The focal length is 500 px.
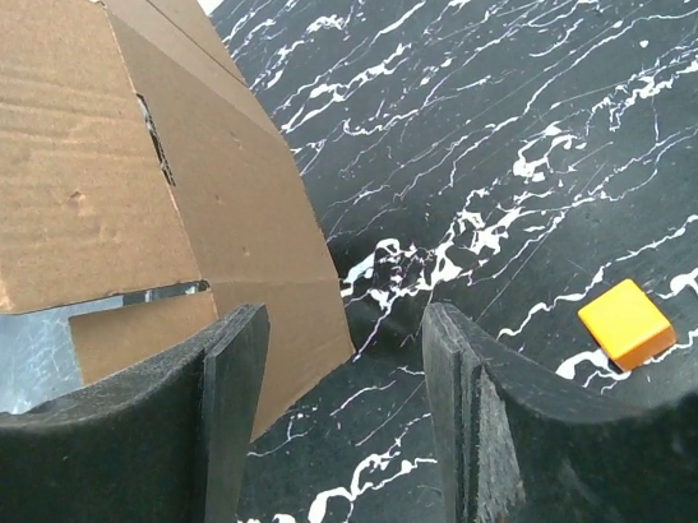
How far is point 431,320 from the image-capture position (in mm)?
143

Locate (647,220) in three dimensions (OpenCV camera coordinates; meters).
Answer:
(0.159, -0.022, 0.260)

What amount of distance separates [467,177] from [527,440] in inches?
11.43

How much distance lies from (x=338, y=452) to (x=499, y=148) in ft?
0.748

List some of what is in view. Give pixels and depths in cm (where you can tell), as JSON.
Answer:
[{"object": "cardboard", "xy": [112, 176]}, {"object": "small orange block", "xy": [625, 324], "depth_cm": 22.1}]

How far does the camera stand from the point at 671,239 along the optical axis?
0.249 metres

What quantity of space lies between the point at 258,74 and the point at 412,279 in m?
0.373

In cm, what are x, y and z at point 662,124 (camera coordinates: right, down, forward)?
(17.7, -7.7, 27.3)

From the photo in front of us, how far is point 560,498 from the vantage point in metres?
0.061

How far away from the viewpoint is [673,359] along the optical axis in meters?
0.229

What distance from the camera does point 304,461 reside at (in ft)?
1.110

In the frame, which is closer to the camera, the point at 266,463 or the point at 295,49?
the point at 266,463

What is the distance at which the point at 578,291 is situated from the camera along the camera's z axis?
268mm

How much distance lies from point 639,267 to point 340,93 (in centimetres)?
31.7

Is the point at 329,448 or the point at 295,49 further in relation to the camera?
the point at 295,49

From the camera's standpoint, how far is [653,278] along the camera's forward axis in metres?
0.247

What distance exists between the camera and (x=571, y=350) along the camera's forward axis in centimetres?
25.9

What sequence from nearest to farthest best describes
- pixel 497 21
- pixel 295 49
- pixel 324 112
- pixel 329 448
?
pixel 329 448, pixel 497 21, pixel 324 112, pixel 295 49
